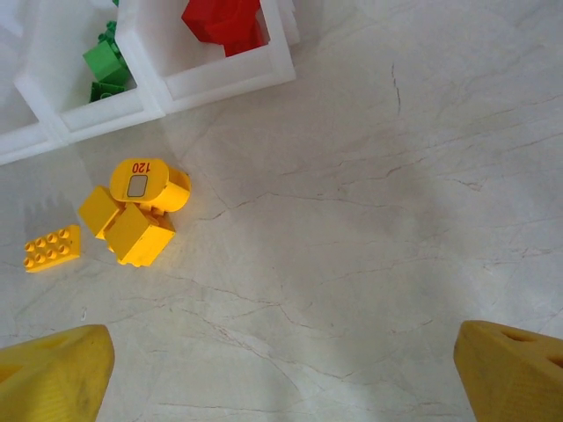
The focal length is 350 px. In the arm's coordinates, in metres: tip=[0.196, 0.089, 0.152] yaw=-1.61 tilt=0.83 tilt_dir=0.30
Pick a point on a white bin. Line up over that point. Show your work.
White bin: at (186, 72)
Spot straight below the gripper: (360, 330)
Error right in the image ≈ -0.113 m
Error up in the image ≈ 0.195 m
Image right, in the arm's axes = (cos(yaw), sin(yaw)) = (cos(-1.61), sin(-1.61)) = (-0.039, -0.999)
Image up, in the arm's axes = (-sin(yaw), cos(yaw)) = (0.999, -0.039)
Move = error right * image right + error up * image up = -0.113 * (-0.039, -0.999) + 0.195 * (0.999, -0.039) = (0.199, 0.105) m
Goal = tip + move = (0.196, 0.089) + (0.199, 0.105) = (0.395, 0.194) m
Distance to move = sqrt(0.199^2 + 0.105^2) = 0.225 m
Already lined up (within 0.02 m)? 0.225 >= 0.02, so no
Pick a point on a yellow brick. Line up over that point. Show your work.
Yellow brick: at (55, 248)
Spot straight below the gripper: (360, 330)
Error right in the image ≈ -0.285 m
Error up in the image ≈ 0.076 m
Image right, in the arm's axes = (cos(yaw), sin(yaw)) = (cos(-1.61), sin(-1.61)) = (-0.039, -0.999)
Image up, in the arm's axes = (-sin(yaw), cos(yaw)) = (0.999, -0.039)
Move = error right * image right + error up * image up = -0.285 * (-0.039, -0.999) + 0.076 * (0.999, -0.039) = (0.087, 0.282) m
Goal = tip + move = (0.196, 0.089) + (0.087, 0.282) = (0.283, 0.371) m
Distance to move = sqrt(0.087^2 + 0.282^2) = 0.295 m
Already lined up (within 0.02 m)? 0.295 >= 0.02, so no
